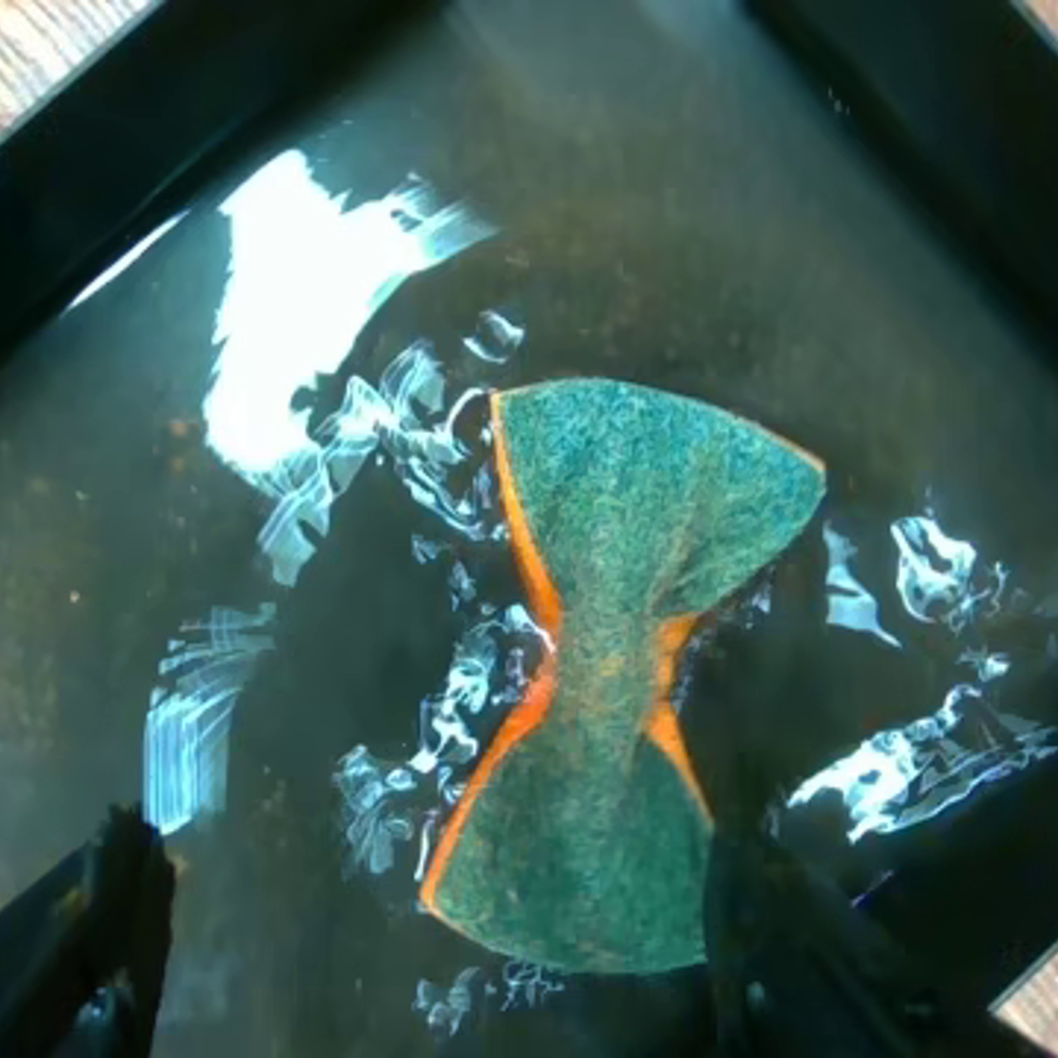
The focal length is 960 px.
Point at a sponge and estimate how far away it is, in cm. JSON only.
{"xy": [659, 498], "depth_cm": 14.3}
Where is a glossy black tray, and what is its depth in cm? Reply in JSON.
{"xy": [850, 233], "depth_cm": 17.5}
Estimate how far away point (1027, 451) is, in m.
0.174
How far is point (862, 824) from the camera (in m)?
0.171
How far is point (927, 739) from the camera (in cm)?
17.2
